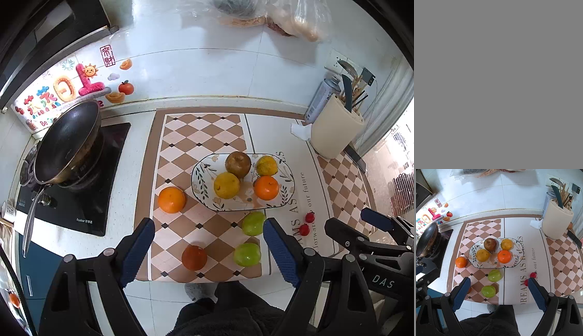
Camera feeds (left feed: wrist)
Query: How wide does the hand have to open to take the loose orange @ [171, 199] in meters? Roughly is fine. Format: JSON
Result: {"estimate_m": 0.07}
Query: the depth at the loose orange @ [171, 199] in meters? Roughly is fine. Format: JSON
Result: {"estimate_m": 0.35}
